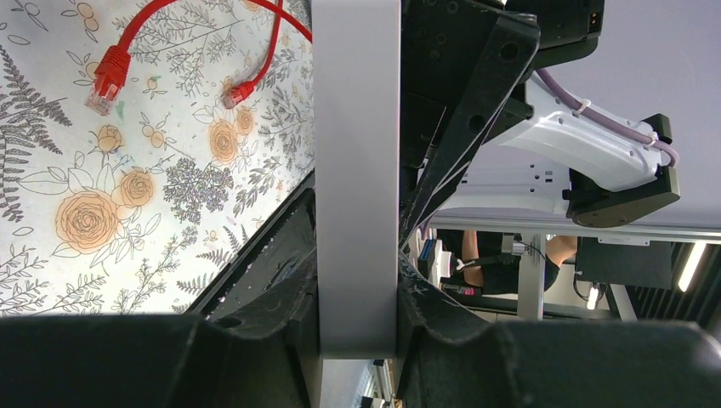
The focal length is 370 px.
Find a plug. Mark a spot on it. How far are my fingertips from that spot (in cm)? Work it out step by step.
Where the fingertips would meet: pixel (356, 254), depth ≈ 14.9 cm
Plug: pixel (111, 71), depth ≈ 24.2 cm
Forward = object depth - fingertip depth = 24.2 - 14.9 = 9.3 cm
Right of the fingertips ≈ -16.5 cm
Down from the fingertips ≈ -11.0 cm
Total distance = √(forward² + right² + down²) = √(9.3² + (-16.5)² + (-11.0)²) = 21.9 cm
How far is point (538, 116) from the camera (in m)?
0.31
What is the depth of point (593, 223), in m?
0.45
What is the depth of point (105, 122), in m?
0.24
